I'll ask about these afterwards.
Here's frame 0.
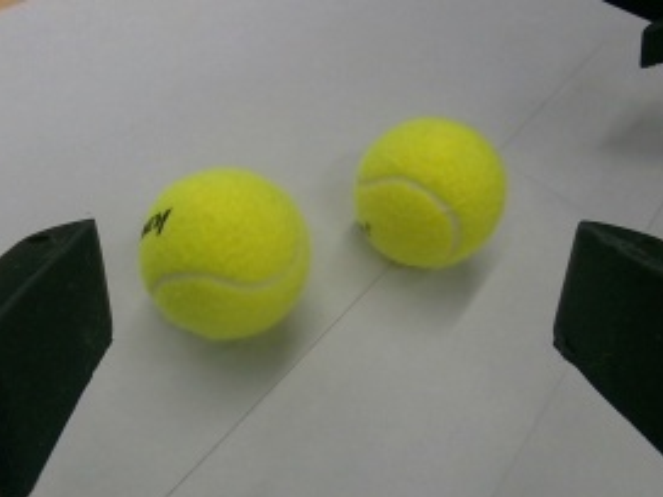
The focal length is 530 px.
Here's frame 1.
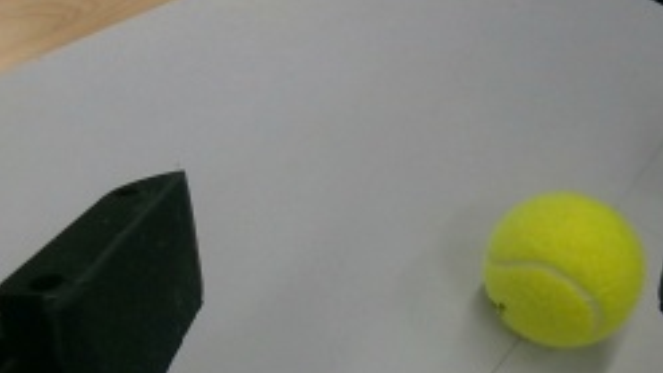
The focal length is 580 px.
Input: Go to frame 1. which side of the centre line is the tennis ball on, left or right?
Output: Right
